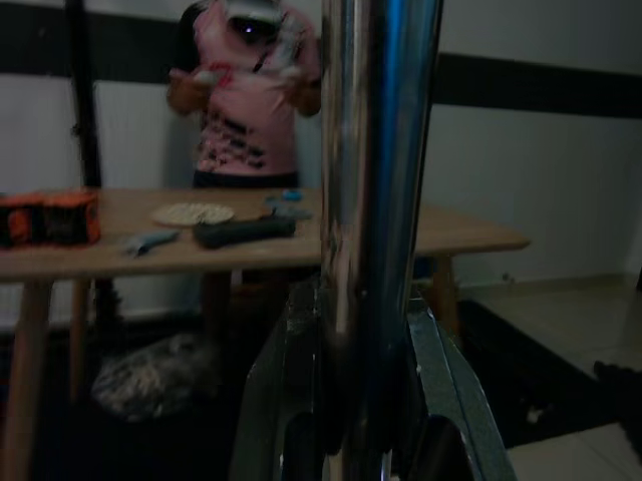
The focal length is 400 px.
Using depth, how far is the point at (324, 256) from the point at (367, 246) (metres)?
0.011 m.
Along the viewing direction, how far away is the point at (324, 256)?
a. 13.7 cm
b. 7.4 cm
b. 7.4 cm
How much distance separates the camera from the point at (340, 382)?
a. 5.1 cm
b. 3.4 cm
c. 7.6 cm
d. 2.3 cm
c. 7.6 cm
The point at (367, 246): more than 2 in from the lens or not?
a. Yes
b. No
a. Yes
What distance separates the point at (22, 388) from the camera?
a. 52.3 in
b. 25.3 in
b. 25.3 in
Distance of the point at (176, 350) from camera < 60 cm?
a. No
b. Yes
a. No
